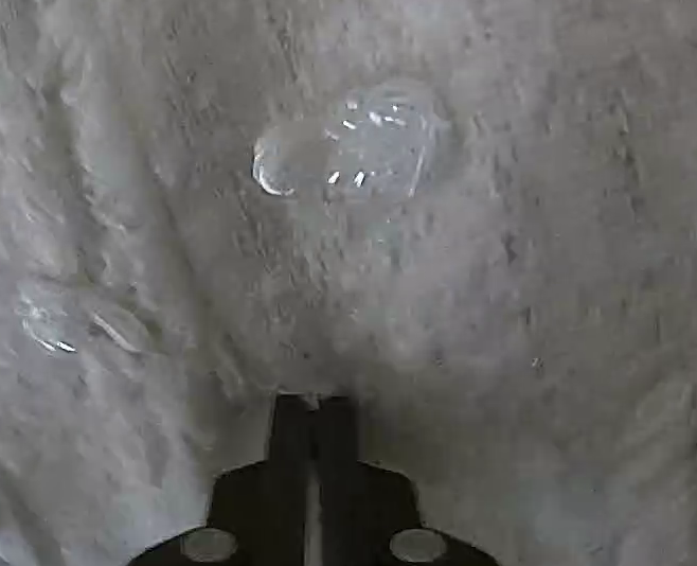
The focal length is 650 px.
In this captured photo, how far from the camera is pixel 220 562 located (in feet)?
0.246

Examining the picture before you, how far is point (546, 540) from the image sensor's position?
119 mm

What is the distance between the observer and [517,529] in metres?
0.120

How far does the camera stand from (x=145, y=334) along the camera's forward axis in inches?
4.59

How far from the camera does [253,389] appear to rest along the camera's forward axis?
0.400 ft
